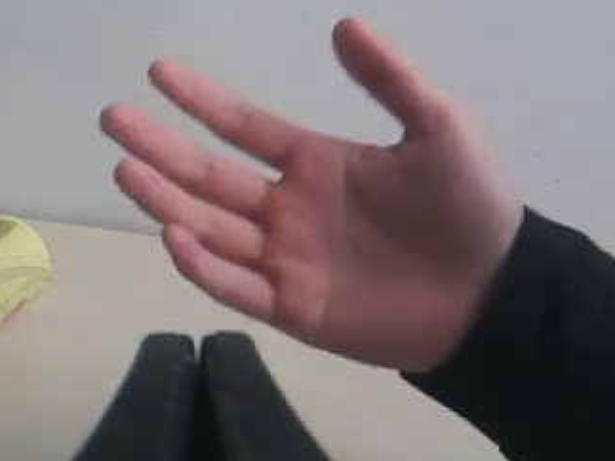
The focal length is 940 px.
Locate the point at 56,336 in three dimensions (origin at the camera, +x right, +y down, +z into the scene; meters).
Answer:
(-0.166, 0.070, 0.615)

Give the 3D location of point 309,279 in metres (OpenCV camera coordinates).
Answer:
(0.000, 0.017, 0.335)

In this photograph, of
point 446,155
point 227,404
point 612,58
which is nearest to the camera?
point 227,404

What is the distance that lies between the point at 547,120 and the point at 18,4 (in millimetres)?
401

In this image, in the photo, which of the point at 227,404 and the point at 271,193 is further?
the point at 271,193

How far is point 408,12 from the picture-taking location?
666 millimetres

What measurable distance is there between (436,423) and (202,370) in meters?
0.486

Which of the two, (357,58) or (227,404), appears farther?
(357,58)

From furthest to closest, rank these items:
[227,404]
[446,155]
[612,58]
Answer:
[612,58], [446,155], [227,404]

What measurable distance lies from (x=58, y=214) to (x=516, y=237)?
1.707 ft

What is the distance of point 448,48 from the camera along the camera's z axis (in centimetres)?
67.6

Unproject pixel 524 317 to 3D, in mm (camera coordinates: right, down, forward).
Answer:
(71, 28, 329)

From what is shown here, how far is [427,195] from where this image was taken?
0.324m

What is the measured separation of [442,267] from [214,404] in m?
0.241

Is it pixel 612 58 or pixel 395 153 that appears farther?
pixel 612 58

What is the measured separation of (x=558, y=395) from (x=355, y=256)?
79mm

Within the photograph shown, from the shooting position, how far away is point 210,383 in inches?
4.00

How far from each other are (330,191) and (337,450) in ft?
0.807

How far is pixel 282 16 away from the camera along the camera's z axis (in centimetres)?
67.5

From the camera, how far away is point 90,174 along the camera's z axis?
29.58 inches

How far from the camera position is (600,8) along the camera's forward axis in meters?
0.654

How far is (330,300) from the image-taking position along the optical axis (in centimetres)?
33.5

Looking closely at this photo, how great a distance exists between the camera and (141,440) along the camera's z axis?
0.292 ft
